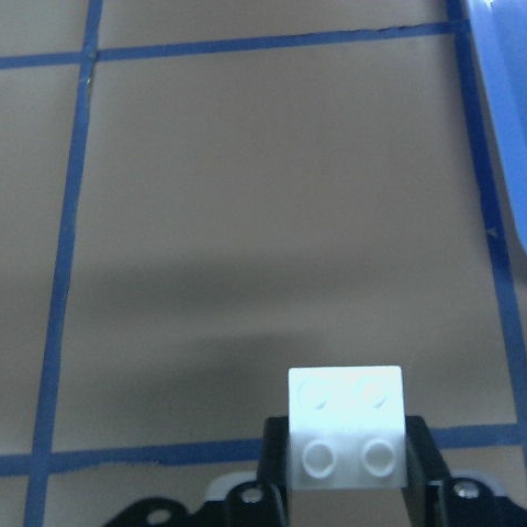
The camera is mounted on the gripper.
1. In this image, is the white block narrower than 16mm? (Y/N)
N
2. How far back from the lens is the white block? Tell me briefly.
Approximately 139mm.
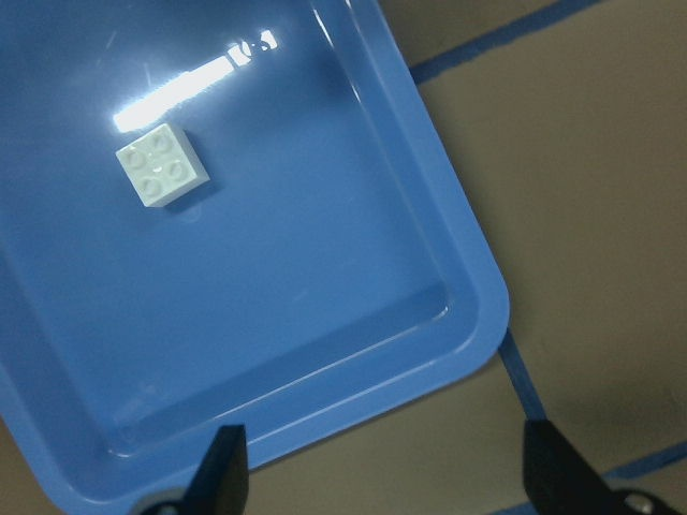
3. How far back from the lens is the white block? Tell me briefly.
Approximately 249mm.
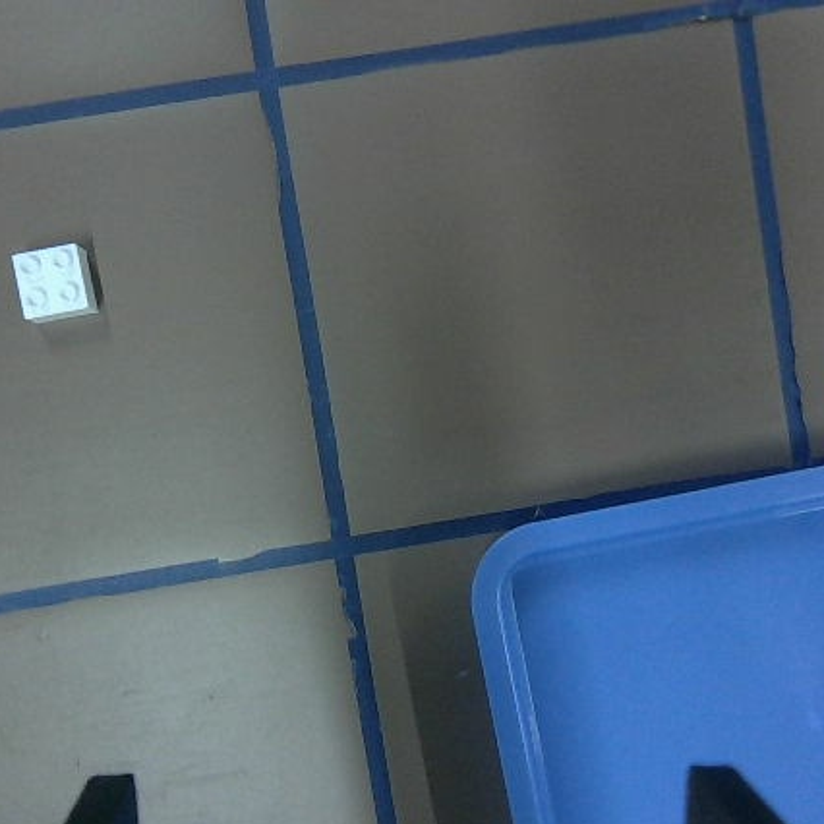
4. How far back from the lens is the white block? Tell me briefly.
Approximately 434mm.
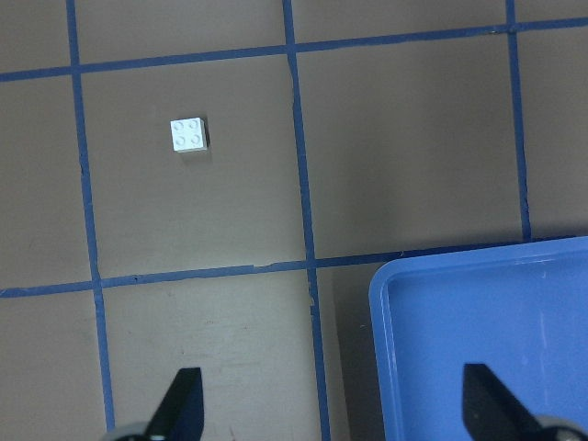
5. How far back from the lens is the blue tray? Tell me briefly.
Approximately 471mm.
